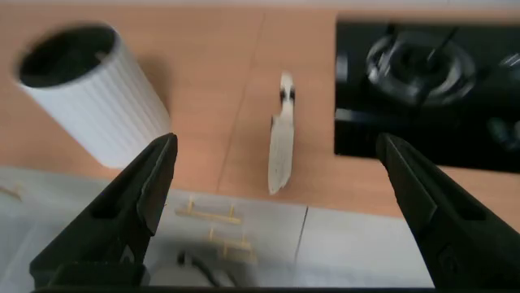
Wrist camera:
Question: How far from the camera would you say the kitchen knife is? Answer in inches. Roughly is fine. Just the number.
Answer: 17

